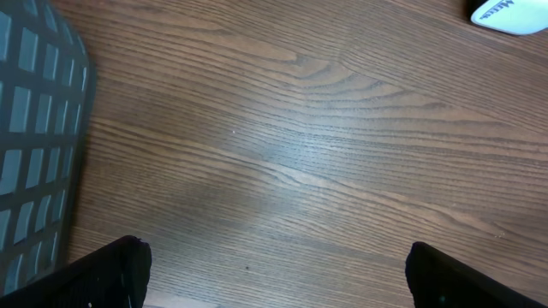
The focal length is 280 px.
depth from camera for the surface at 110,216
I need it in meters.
0.283 meters.
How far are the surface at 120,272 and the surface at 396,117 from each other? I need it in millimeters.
311 millimeters.
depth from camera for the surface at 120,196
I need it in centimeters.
28.3 centimeters.
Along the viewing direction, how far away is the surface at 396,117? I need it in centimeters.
31.9 centimeters.
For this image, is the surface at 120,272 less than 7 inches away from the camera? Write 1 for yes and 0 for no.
1
